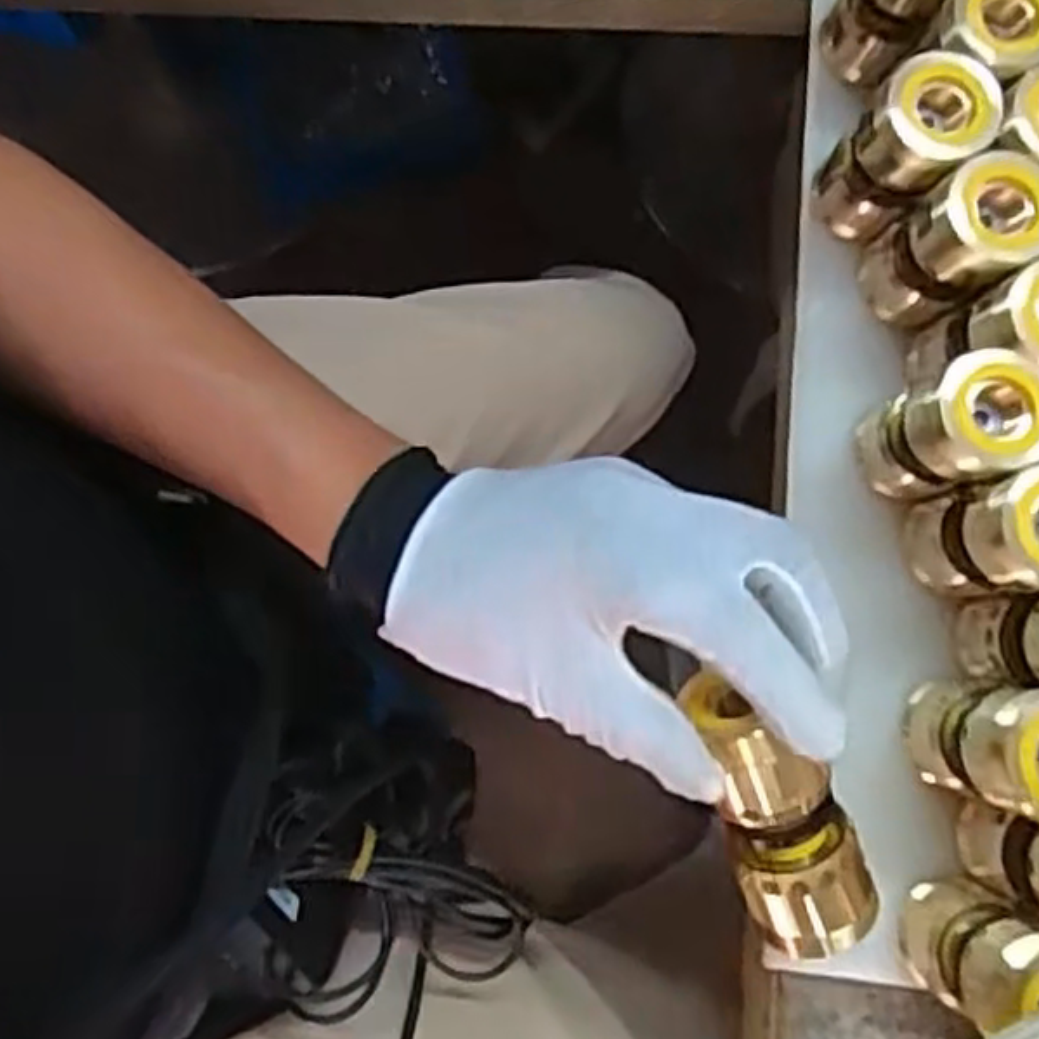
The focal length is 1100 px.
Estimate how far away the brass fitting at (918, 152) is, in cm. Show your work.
Edges: (814, 211), (994, 75)
Physical size ≈ 8.8 cm
Size in pixels = √((994 - 814)² + (211 - 75)²) = 226 px
Depth = focal length × physical size / size in pixels = 1100 × 8.8 / 226 = 42.8 cm
